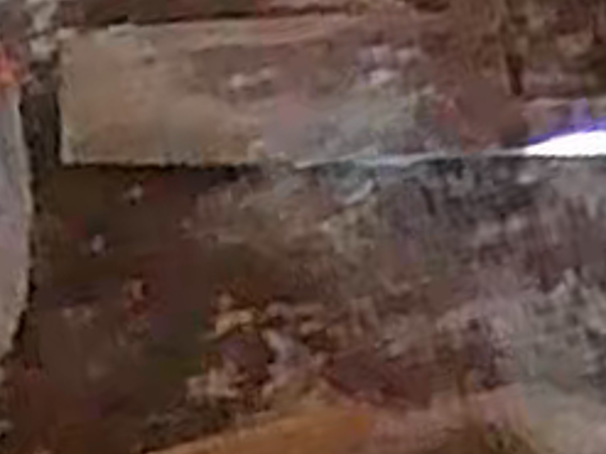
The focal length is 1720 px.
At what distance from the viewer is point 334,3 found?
0.82 meters

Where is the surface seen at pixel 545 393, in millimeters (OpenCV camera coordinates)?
(95, 66, 684)

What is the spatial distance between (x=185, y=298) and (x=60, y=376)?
2.46 inches

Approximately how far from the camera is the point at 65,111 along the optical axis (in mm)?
745

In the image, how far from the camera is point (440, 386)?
0.68 metres

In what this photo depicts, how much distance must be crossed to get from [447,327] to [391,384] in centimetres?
4.1

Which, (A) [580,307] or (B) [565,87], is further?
(B) [565,87]

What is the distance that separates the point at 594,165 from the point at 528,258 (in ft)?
0.20

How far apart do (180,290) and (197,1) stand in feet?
0.59

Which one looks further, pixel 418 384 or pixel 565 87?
pixel 565 87

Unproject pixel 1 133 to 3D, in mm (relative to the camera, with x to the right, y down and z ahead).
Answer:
(-115, -36, 648)

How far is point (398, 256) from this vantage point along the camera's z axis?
2.368 feet

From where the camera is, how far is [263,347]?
0.68 metres

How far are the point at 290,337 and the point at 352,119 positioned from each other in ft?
0.40

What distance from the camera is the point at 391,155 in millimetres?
751

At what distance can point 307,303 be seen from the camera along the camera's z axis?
701 mm

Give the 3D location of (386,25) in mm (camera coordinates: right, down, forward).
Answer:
(39, -94, 808)

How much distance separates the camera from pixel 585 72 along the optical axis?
0.80 metres

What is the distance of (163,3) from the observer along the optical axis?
32.14 inches

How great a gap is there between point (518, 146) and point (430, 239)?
0.217 ft
